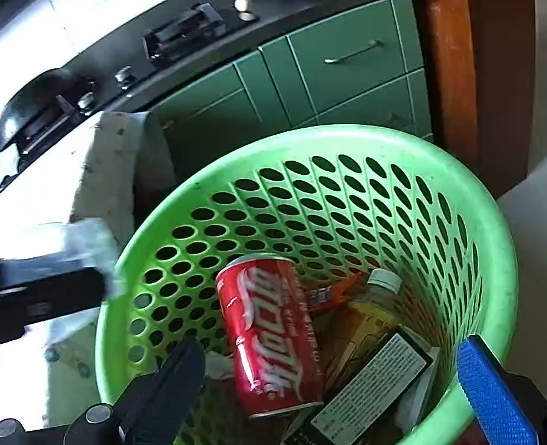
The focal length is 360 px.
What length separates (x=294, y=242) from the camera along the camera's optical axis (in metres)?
0.356

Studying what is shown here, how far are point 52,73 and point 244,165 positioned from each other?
33.59 inches

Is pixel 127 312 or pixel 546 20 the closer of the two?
pixel 127 312

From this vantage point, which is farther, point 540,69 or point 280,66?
point 540,69

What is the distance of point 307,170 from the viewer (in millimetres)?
306

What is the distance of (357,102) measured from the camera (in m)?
0.830

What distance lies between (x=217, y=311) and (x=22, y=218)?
1.075 feet

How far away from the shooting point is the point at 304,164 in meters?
0.302

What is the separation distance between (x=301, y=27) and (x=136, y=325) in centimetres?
66.8

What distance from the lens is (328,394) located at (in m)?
0.255

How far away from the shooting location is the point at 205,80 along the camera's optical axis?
0.686m

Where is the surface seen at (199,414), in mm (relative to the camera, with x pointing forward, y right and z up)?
(244, -61, -143)

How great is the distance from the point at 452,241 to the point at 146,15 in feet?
3.780

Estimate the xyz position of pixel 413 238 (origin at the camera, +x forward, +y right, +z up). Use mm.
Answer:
(282, 115, -12)

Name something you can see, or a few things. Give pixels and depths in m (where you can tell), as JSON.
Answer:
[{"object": "white cap", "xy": [385, 281], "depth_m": 0.314}, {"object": "white printed label", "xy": [365, 391], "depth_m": 0.243}, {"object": "red soda can", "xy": [271, 332]}]

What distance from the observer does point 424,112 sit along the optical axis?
0.908 m

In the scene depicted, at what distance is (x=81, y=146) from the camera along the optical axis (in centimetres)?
50.3

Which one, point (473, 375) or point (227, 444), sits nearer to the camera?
point (473, 375)
